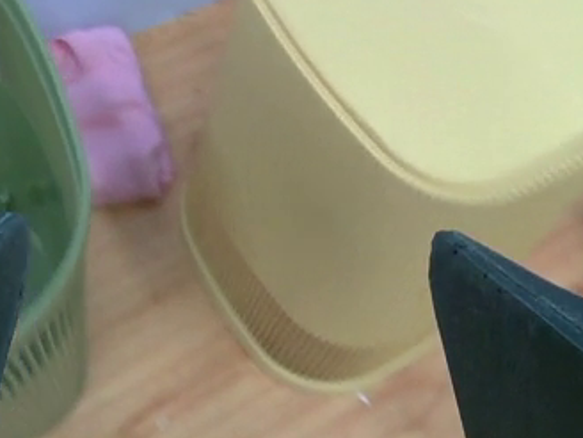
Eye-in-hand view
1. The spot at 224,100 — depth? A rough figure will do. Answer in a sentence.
It's about 43 centimetres away.
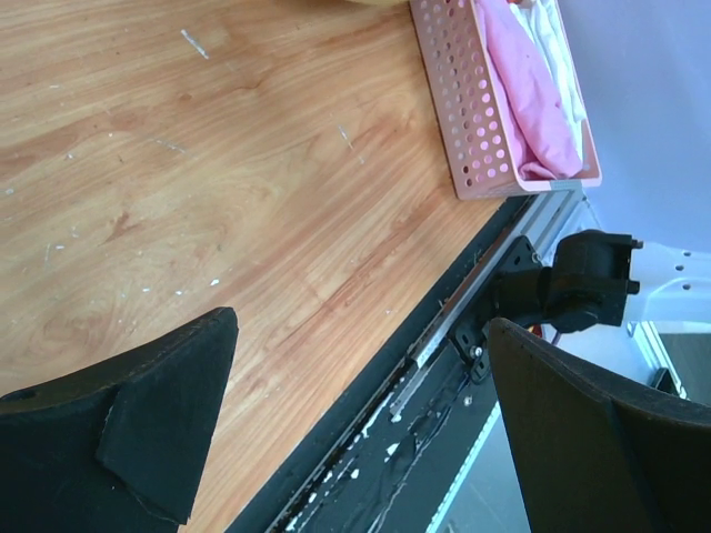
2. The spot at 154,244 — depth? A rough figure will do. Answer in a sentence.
It's about 29 centimetres away.
